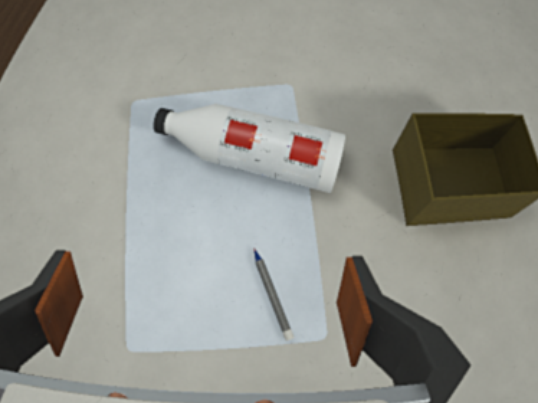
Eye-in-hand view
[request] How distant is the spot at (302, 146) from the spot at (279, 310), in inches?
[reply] 6.4
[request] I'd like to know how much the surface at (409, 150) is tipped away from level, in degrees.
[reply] 90
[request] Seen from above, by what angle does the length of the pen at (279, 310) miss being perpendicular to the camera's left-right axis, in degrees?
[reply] 23
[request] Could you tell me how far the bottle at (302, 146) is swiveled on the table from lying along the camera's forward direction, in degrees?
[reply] 75
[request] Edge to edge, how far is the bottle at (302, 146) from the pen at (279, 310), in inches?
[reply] 3.0
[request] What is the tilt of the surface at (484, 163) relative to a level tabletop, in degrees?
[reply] 0
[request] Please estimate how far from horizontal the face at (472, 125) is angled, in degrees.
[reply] 90
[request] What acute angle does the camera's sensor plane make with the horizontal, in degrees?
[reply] 21
